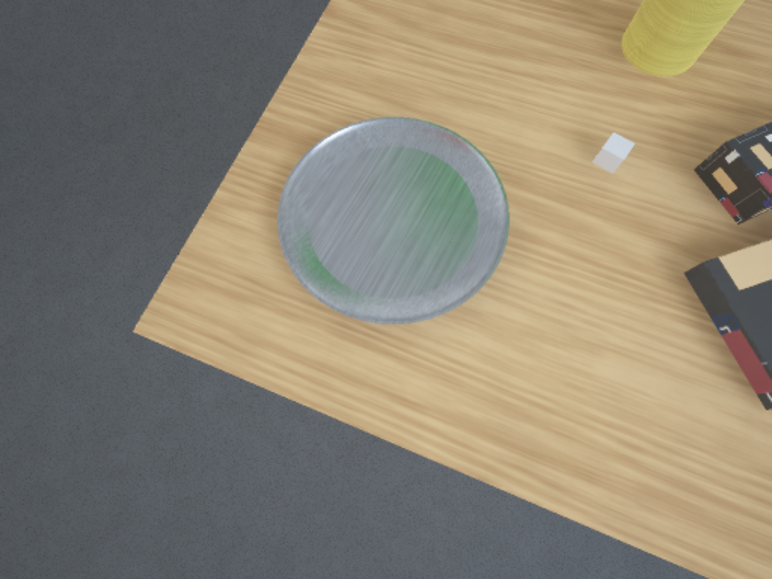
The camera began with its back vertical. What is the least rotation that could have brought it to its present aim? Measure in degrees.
71
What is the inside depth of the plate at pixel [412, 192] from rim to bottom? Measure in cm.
1
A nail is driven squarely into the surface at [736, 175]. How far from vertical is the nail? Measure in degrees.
90
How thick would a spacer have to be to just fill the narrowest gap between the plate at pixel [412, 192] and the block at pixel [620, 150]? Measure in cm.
9
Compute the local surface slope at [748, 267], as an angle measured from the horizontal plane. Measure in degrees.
0
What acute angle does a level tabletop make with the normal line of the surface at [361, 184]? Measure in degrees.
90
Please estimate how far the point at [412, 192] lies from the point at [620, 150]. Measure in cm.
18
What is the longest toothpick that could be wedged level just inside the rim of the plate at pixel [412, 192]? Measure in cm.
19
